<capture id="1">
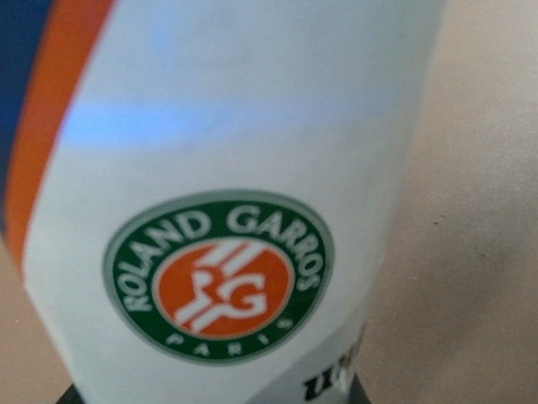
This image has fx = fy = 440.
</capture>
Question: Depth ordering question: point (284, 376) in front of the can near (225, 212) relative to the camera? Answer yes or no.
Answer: no

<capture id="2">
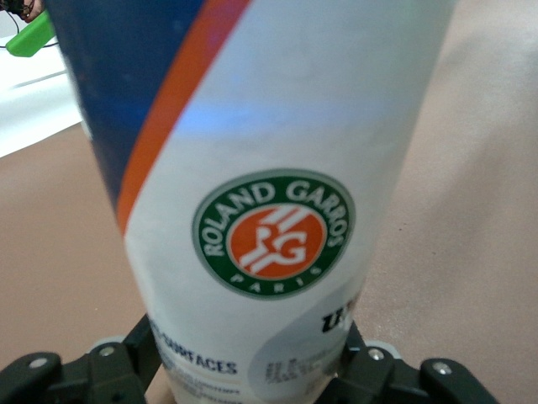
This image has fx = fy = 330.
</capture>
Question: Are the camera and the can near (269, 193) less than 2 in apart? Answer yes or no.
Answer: no

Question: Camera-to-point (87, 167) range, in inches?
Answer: 12.9

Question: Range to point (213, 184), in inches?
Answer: 2.3

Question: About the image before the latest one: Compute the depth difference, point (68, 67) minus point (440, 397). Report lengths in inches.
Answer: -4.5

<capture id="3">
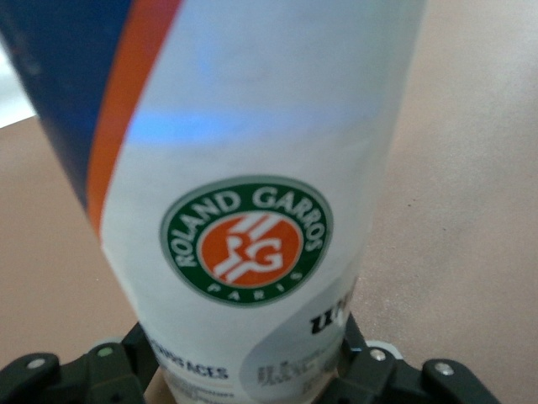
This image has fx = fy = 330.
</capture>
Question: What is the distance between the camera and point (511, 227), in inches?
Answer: 8.4

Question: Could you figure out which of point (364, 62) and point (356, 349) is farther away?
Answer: point (356, 349)

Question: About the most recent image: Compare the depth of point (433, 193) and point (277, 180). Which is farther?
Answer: point (433, 193)

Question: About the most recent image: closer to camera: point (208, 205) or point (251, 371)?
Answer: point (208, 205)

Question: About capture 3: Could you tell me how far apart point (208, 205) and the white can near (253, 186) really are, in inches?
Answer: 0.4

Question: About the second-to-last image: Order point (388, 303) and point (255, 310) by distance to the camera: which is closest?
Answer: point (255, 310)

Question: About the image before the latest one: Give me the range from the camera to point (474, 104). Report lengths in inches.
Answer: 14.9

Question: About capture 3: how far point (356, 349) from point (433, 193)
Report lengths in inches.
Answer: 6.4

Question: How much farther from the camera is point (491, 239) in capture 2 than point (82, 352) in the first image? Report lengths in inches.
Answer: 5.9

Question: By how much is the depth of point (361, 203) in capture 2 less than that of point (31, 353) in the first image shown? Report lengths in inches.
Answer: 4.2

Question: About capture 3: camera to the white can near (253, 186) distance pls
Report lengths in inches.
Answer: 2.3

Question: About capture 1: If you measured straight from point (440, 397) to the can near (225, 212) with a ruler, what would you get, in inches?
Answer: 5.7

